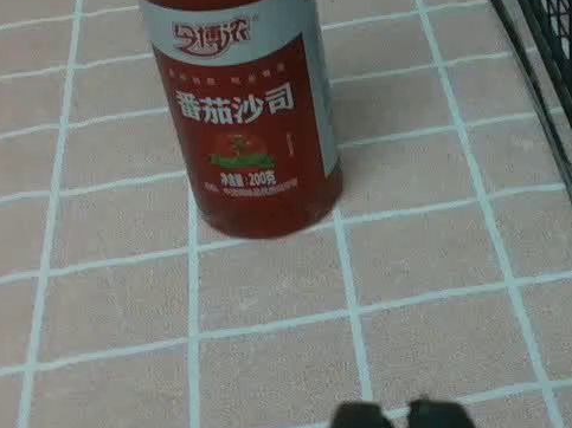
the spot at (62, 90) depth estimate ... 16.5 inches.
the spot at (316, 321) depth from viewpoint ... 12.3 inches.
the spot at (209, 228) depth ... 13.7 inches.
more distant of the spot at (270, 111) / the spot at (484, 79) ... The spot at (484, 79).
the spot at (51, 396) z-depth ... 12.0 inches.
